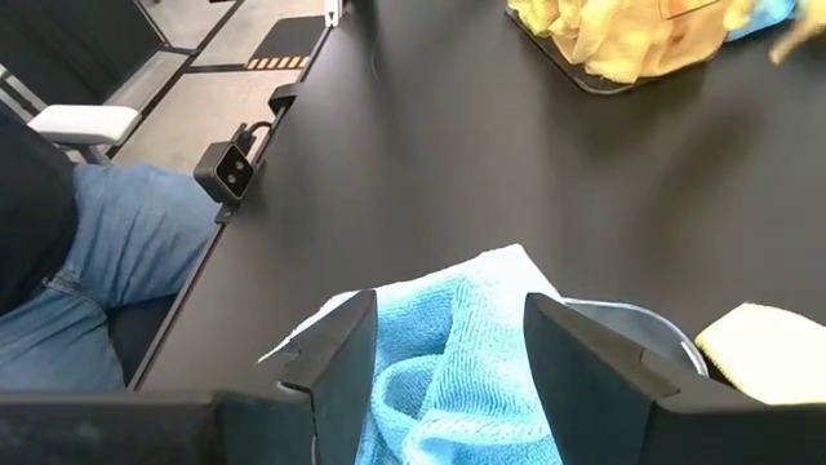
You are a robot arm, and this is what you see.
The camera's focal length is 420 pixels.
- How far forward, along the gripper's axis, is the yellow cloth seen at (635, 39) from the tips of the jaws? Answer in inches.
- 12.3 in from the fingertips.
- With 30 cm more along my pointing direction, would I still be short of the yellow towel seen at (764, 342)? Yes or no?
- No
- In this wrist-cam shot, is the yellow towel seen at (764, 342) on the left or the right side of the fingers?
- I'm going with right.
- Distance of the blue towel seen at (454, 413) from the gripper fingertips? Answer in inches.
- About 2.6 in.
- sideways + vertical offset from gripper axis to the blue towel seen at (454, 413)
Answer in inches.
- Aligning the claw with the blue towel seen at (454, 413) in the gripper's own frame takes 0.2 in right and 2.4 in down.
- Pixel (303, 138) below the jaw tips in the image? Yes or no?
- No.
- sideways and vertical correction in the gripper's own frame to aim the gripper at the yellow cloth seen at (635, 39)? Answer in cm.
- It's 18.6 cm right and 8.9 cm up in the gripper's frame.
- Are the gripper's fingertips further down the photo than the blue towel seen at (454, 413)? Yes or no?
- No.
